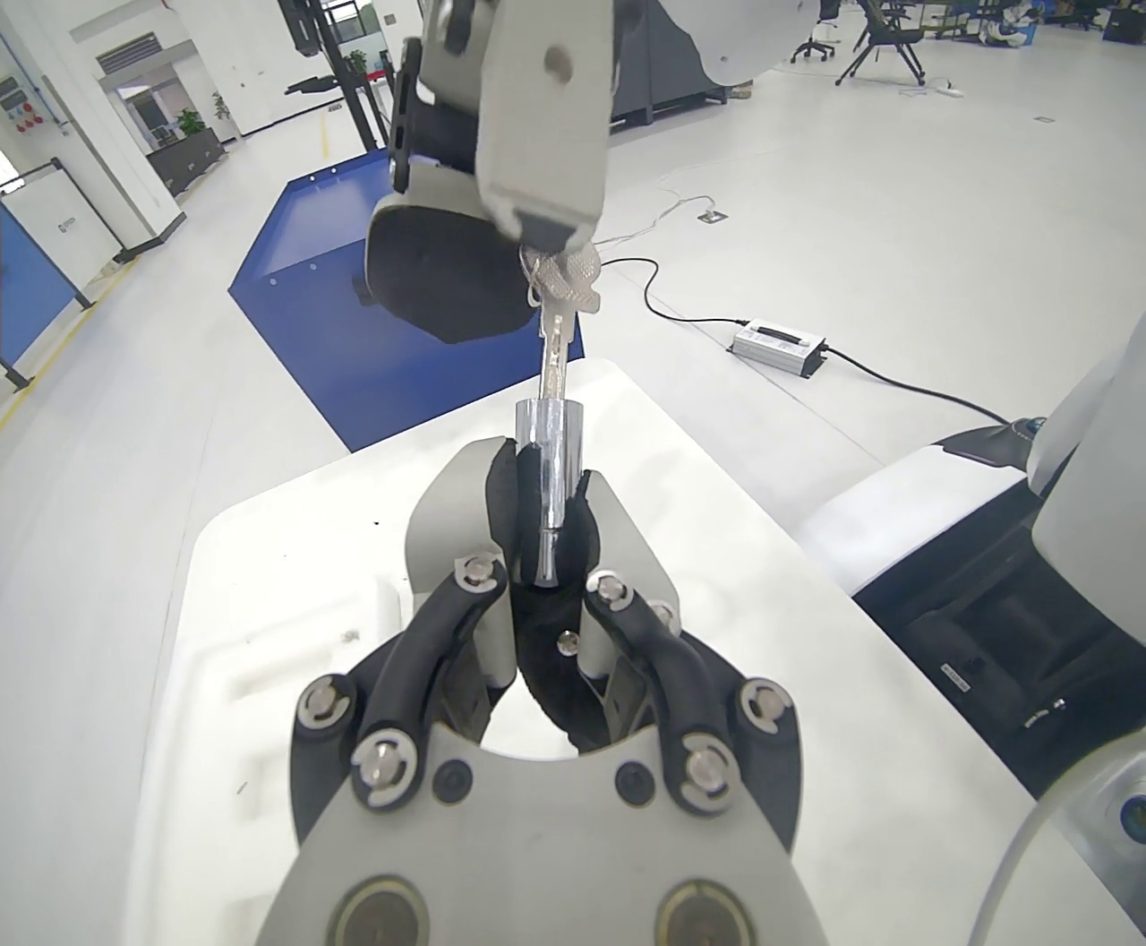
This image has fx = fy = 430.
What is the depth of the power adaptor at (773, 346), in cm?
134.6
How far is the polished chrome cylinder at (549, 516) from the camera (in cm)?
11.0
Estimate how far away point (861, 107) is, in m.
3.006
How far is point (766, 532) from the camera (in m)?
0.385
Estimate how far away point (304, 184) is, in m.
0.890
